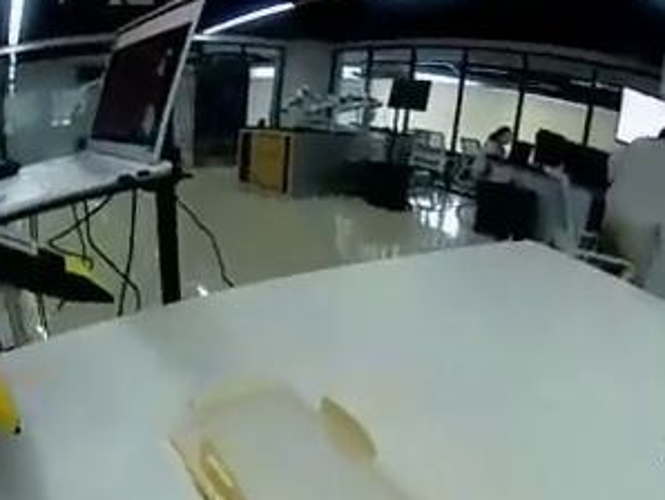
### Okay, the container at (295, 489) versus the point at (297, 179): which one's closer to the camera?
The container at (295, 489)

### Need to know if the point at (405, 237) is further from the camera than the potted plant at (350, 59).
No potted plant visible

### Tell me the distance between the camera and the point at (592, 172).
About 4.25 m

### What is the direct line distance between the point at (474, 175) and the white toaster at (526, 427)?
Not in this picture

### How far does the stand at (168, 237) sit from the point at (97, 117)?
About 0.27 m

